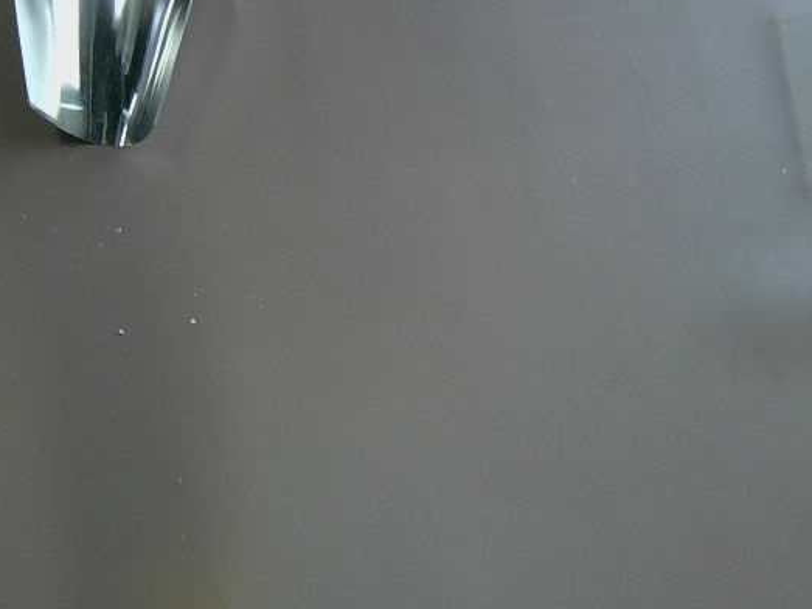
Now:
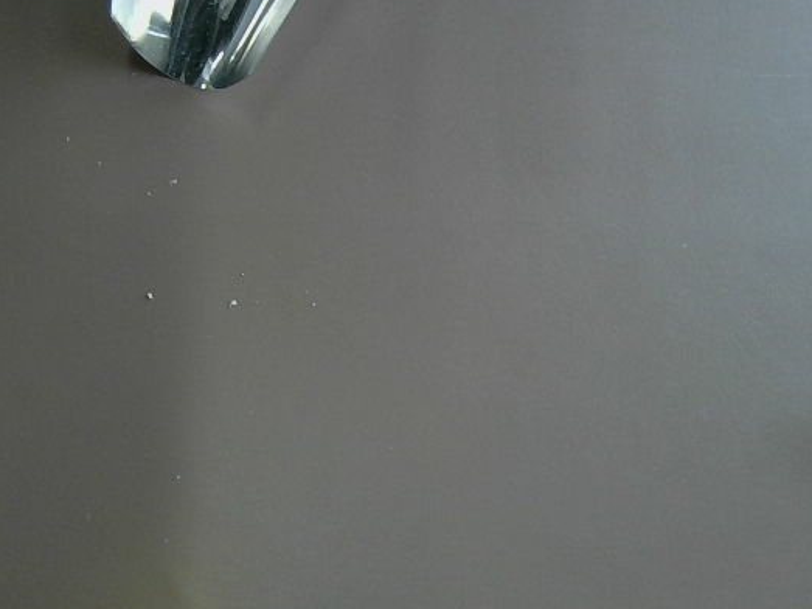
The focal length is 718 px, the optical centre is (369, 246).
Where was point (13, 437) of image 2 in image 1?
[35, 477]
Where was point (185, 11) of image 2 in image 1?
[91, 83]
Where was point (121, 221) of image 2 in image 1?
[83, 273]
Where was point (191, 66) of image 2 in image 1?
[110, 129]
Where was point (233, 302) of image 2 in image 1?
[192, 320]
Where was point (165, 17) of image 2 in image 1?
[73, 89]
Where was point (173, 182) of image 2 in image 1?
[118, 230]
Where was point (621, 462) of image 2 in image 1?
[564, 383]
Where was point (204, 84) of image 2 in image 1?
[122, 141]
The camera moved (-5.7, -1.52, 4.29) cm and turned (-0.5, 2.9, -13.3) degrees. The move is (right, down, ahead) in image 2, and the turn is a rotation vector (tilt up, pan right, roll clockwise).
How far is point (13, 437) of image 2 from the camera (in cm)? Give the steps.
Match in image 1: (35, 477)
Lens distortion: small
Corrected for the turn = (35, 477) rotated by (0.5, -2.9, 13.3) degrees = (-54, 387)
Parallax in x = -54 − 13 = -67 px
Pixels from centre = -54 − 369 = -423 px
Depth = (focal length × move right − pixels from centre × move ahead) / parallax = (718 × (-5.7) − (-423) × 4.29) / (-67) = (-4092.6 − (-1814.67)) / (-67) = -2277.93 / (-67) = 34.0 cm
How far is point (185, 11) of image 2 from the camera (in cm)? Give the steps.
Match in image 1: (91, 83)
Lens distortion: small
Corrected for the turn = (91, 83) rotated by (0.5, -2.9, 13.3) degrees = (95, 8)
Parallax in x = 95 − 185 = -90 px
Pixels from centre = 95 − 369 = -274 px
Depth = (focal length × move right − pixels from centre × move ahead) / parallax = (718 × (-5.7) − (-274) × 4.29) / (-90) = (-4092.6 − (-1175.46)) / (-90) = -2917.14 / (-90) = 32.4 cm
